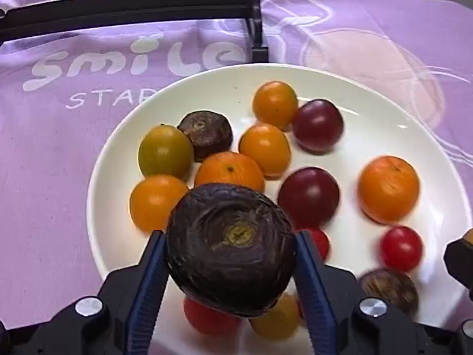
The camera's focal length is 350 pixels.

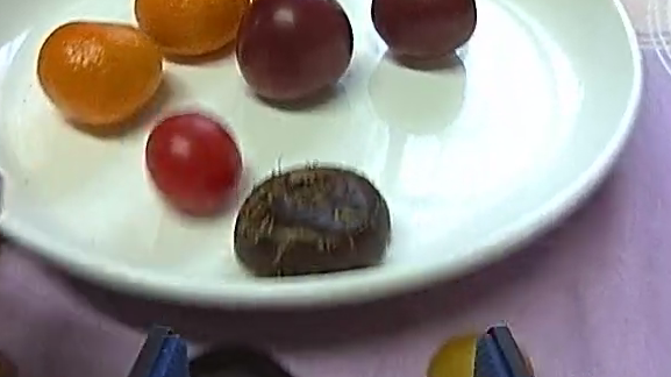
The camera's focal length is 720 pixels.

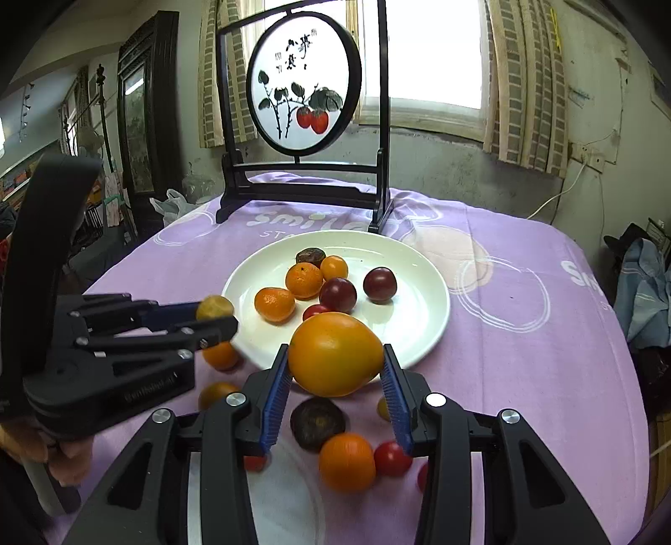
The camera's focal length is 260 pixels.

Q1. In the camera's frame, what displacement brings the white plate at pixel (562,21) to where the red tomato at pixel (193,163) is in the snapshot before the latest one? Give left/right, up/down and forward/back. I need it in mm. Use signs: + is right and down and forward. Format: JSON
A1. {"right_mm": -131, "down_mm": 56, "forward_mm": -69}

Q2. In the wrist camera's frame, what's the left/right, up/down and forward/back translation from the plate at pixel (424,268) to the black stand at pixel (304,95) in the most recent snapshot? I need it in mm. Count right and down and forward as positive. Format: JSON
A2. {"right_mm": -166, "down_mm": -308, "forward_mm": 42}

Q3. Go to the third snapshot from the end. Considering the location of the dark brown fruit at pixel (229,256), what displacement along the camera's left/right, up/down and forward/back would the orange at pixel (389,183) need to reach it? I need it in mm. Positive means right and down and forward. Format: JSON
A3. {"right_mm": -102, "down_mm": 12, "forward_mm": -106}

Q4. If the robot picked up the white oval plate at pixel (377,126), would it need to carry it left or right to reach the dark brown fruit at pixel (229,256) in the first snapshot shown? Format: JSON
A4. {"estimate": "left"}

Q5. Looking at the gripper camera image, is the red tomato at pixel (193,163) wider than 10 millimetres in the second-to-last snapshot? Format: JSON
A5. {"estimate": true}

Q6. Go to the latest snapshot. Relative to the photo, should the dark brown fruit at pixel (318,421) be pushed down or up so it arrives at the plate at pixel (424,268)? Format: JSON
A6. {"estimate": "up"}

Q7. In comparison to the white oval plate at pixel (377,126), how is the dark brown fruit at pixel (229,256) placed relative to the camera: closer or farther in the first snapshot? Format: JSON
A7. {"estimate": "closer"}

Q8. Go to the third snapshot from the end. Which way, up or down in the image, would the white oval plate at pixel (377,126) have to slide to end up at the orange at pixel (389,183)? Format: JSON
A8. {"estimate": "down"}

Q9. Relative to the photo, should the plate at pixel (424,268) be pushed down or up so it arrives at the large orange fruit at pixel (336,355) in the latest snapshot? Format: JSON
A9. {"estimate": "down"}

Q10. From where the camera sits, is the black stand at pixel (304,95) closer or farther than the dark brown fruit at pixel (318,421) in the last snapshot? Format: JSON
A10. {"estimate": "farther"}

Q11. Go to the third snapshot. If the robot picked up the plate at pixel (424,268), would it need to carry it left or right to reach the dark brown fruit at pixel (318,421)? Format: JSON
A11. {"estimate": "left"}

